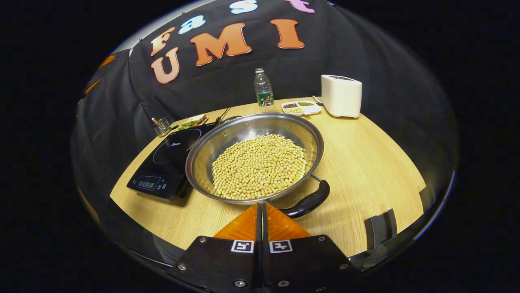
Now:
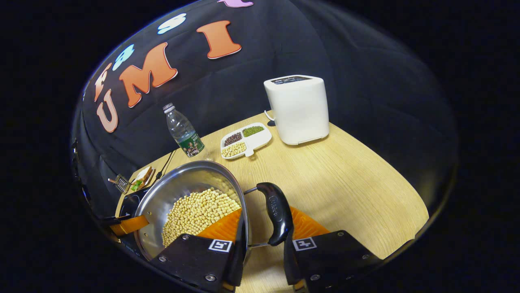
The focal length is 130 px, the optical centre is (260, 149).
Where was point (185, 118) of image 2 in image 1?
[268, 80]
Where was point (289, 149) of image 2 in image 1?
[332, 118]
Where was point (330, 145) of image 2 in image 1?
[359, 123]
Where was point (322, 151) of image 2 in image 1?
[352, 123]
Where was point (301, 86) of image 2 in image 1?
[347, 83]
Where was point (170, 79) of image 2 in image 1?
[243, 53]
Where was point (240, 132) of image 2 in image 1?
[296, 103]
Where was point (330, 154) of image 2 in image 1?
[356, 126]
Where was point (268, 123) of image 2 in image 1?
[317, 103]
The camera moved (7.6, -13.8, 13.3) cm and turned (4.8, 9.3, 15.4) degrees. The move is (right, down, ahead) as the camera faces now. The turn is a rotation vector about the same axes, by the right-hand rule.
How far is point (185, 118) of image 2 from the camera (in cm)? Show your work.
Match in image 1: (268, 80)
Lens distortion: too large to triangulate
Depth ≈ 26.6 cm
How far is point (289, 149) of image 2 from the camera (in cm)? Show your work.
Match in image 1: (332, 118)
Lens distortion: too large to triangulate
Depth ≈ 29.3 cm
